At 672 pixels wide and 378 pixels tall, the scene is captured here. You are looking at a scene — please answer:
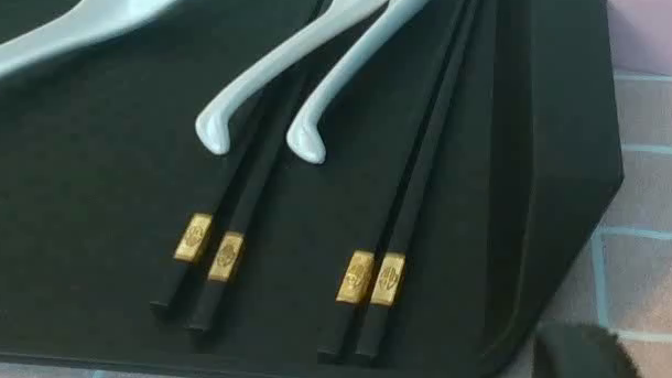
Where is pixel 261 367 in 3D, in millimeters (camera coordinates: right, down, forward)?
(-21, 50, 279)

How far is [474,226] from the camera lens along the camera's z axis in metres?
0.323

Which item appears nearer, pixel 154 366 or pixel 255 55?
pixel 154 366

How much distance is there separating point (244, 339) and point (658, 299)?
123 mm

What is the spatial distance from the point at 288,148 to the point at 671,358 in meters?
0.145

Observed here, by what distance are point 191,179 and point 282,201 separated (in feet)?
0.116

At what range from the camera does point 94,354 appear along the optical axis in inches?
11.27

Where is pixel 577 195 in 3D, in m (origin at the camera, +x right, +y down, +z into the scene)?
(0.069, 0.002, 0.291)

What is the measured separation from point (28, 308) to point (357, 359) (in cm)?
10.7

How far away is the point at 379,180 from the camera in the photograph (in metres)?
0.341

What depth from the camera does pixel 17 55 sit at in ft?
1.273

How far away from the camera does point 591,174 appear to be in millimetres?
292

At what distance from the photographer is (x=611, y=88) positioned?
1.053 feet

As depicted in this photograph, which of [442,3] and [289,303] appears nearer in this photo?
[289,303]

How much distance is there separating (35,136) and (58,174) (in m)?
0.026

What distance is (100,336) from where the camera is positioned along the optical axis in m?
0.303

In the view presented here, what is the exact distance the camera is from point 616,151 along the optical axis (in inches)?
11.77

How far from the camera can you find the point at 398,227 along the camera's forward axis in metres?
0.323

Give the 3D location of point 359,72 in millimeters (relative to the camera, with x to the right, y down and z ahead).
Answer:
(9, -45, 385)

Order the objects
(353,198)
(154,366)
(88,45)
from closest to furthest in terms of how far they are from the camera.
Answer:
(154,366) < (353,198) < (88,45)

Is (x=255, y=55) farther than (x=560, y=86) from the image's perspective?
Yes

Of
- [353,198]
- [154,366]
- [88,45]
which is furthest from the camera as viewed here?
[88,45]
